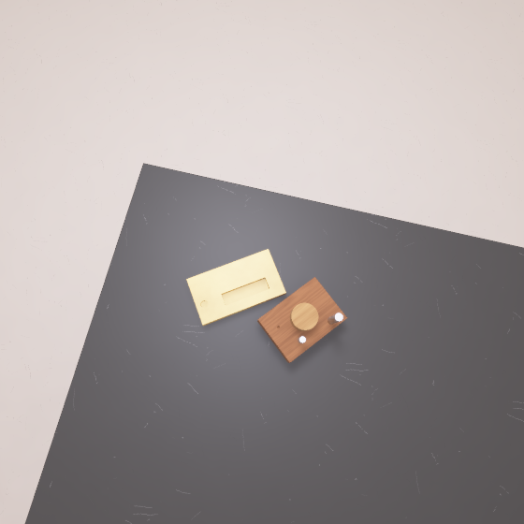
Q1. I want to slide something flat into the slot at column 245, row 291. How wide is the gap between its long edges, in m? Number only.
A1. 0.02

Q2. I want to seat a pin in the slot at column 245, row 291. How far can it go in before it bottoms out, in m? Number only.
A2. 0.01

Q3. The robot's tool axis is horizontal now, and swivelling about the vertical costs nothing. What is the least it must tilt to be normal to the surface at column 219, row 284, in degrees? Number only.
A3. 90

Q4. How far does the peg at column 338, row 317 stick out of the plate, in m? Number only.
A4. 0.05

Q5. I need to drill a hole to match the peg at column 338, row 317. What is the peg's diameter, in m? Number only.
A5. 0.01

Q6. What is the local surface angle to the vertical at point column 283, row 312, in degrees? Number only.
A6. 90

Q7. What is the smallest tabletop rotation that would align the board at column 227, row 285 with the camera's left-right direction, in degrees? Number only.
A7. 21

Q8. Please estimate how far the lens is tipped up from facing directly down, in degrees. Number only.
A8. 14

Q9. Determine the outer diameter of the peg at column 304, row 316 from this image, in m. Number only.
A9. 0.04

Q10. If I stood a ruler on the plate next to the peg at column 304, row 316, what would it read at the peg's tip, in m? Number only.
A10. 0.02

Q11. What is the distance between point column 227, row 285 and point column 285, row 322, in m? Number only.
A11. 0.10

